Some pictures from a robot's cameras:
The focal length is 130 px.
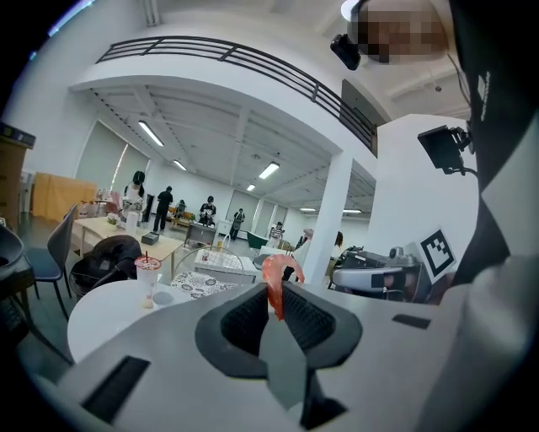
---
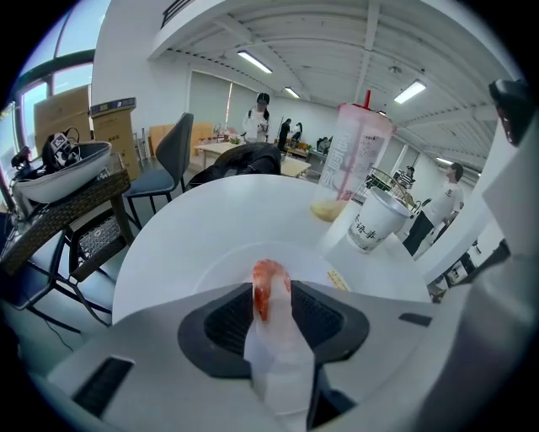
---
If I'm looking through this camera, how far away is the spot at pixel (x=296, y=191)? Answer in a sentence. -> It's 1.0 ft away.
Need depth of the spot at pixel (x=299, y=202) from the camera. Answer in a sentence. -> The camera is 0.8 ft from the spot at pixel (x=299, y=202).
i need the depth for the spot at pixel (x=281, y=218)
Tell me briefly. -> 0.7 ft from the camera.
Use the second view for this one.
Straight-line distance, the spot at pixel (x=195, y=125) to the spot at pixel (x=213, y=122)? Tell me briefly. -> approx 2.9 ft
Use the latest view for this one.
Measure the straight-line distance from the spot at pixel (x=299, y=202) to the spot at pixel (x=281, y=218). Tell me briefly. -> Just about 0.2 ft.
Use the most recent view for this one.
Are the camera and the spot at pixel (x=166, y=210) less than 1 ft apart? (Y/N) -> Y
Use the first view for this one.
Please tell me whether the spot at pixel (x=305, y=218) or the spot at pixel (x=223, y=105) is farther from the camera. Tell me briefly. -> The spot at pixel (x=305, y=218).
